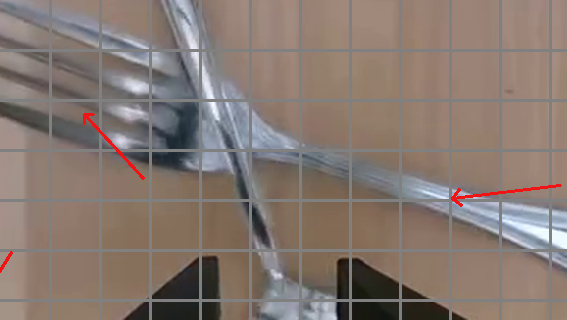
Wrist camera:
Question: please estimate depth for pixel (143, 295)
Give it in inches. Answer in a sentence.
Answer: Pixel (143, 295) sits about 5.2 inches away.

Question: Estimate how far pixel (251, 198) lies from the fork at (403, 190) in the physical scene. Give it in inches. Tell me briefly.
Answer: Estimated: 1.5 inches.

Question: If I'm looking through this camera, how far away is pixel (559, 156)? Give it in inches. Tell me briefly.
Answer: Roughly 5.9 inches from the viewpoint.

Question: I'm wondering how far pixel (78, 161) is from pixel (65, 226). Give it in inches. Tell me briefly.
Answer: ~0.6 inches

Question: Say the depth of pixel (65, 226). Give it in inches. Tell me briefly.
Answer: Estimated at 5.0 inches.

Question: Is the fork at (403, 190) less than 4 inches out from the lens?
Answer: No.

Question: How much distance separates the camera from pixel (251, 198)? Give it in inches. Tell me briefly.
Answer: 5.3 inches.

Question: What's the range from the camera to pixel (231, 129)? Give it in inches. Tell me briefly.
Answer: 5.2 inches from the camera.

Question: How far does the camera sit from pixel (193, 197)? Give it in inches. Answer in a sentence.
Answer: The depth is 5.2 inches.

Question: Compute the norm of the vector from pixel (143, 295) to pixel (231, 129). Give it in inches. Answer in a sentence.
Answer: It comes to 1.8 inches.

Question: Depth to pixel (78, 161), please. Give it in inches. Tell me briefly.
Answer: 5.0 inches or so.

